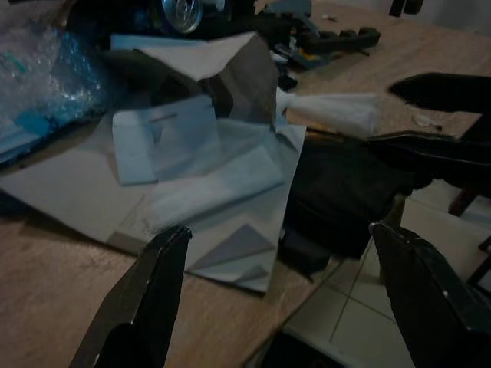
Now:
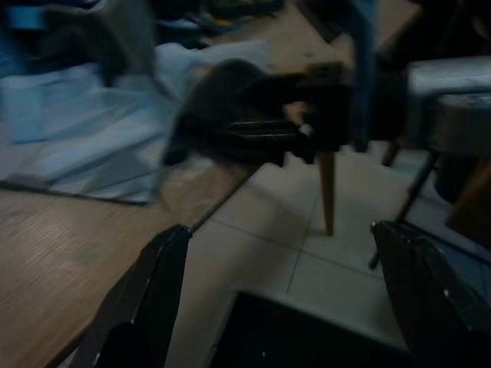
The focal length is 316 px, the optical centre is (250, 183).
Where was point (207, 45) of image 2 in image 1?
[296, 82]
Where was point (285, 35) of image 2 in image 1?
[380, 76]
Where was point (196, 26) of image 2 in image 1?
[285, 60]
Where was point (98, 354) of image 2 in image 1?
on the gripper
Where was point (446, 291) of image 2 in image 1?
on the gripper
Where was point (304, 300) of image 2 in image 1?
[350, 354]
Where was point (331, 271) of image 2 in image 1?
[384, 327]
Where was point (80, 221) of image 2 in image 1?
hidden
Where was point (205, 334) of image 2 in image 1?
out of view
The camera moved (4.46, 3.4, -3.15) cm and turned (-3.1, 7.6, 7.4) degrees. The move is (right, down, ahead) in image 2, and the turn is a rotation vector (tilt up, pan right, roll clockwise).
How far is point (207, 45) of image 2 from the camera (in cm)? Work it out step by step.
In image 1: (296, 82)
Lens distortion: small
Without the rotation = (296, 82) rotated by (3.1, -7.6, -7.4) degrees = (240, 61)
Parallax in x = 240 − 207 = 33 px
Pixels from centre = 240 − 250 = -10 px
Depth = (focal length × move right − pixels from centre × move ahead) / parallax = (316 × 4.46 − (-10) × (-3.15)) / 33 = (1409.36 − 31.5) / 33 = 1377.86 / 33 = 41.8 cm
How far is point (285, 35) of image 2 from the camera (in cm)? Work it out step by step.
In image 1: (380, 76)
Lens distortion: small
Without the rotation = (380, 76) rotated by (3.1, -7.6, -7.4) degrees = (320, 48)
Parallax in x = 320 − 285 = 35 px
Pixels from centre = 320 − 250 = 70 px
Depth = (focal length × move right − pixels from centre × move ahead) / parallax = (316 × 4.46 − 70 × (-3.15)) / 35 = (1409.36 − (-220.5)) / 35 = 1629.86 / 35 = 46.6 cm
